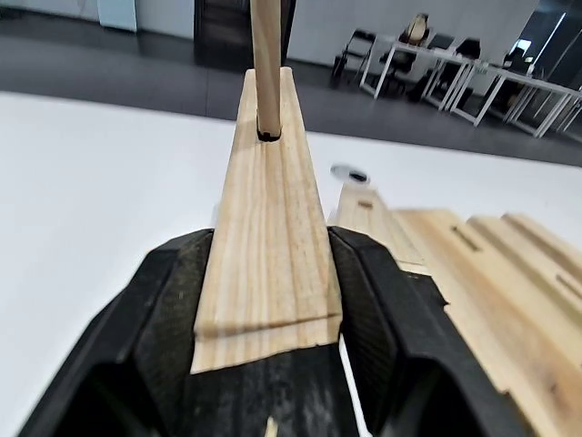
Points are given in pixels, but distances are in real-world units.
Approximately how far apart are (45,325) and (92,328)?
163mm

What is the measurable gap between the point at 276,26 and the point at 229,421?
108 mm

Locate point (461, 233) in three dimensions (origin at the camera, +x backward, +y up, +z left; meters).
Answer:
(-0.301, -0.005, -0.189)

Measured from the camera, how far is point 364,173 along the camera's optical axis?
414 millimetres

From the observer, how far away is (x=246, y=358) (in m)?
0.063

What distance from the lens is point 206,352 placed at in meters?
0.064

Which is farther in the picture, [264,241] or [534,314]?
[534,314]

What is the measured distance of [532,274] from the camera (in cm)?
26.8

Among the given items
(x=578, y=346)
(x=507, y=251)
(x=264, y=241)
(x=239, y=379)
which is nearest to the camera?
(x=239, y=379)

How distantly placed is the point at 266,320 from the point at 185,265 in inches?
1.01

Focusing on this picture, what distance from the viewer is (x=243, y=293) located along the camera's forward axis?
75 mm

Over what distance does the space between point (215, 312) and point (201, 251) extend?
2.1 cm

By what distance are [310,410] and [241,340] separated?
0.022m

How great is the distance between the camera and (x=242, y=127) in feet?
0.464

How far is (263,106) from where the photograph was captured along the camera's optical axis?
0.125m

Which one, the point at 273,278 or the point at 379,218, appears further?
the point at 379,218

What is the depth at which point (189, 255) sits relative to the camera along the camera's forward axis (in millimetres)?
75

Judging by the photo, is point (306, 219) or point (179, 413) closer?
point (179, 413)

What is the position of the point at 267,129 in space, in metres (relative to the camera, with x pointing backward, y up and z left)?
(-0.132, 0.048, 0.010)

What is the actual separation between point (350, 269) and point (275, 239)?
0.029 metres

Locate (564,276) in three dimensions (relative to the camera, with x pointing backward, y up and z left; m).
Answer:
(-0.277, -0.048, -0.280)

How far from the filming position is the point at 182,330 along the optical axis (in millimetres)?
67

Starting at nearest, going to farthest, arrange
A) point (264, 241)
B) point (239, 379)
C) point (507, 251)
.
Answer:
point (239, 379) < point (264, 241) < point (507, 251)
